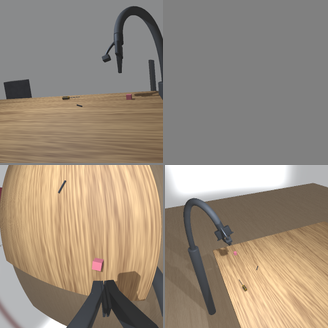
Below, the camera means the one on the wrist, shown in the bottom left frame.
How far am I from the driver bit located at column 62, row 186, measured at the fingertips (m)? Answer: 0.259 m.
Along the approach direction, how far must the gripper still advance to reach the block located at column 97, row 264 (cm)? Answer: 11.1 cm.
